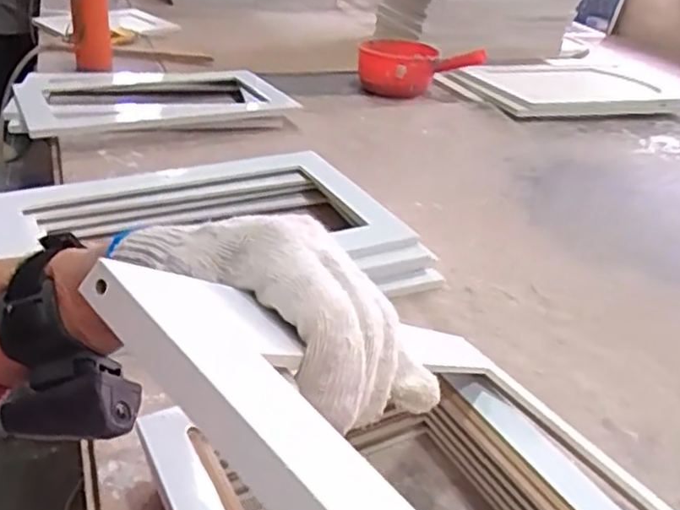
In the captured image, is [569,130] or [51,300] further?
[569,130]

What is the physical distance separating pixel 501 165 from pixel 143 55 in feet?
2.70

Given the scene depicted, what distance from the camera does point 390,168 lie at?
3.433 ft

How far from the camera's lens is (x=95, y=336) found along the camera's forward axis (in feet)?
1.09

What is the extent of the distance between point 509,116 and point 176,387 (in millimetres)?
1191

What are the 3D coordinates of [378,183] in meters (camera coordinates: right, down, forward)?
(0.057, -0.105, 0.993)

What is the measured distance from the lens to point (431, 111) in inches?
51.11

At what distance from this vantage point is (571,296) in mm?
757

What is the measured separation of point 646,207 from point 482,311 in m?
0.38

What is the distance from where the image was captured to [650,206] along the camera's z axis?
95.9cm

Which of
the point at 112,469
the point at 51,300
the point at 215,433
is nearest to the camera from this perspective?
the point at 215,433

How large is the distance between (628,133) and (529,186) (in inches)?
16.29

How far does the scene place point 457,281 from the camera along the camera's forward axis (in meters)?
0.78

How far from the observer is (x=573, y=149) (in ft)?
3.86

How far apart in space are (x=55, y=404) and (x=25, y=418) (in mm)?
20

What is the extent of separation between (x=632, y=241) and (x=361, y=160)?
0.41m

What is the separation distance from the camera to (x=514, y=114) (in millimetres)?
1293

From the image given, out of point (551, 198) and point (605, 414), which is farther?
point (551, 198)

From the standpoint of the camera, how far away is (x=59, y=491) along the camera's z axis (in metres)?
1.46

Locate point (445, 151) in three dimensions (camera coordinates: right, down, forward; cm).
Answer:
(17.6, -17.3, 113.9)

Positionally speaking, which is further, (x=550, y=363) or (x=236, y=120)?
(x=236, y=120)

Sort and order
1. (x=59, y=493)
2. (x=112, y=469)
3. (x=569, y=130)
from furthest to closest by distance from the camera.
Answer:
(x=59, y=493) > (x=569, y=130) > (x=112, y=469)

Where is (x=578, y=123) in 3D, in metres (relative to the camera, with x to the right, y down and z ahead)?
(0.440, -0.243, 1.268)
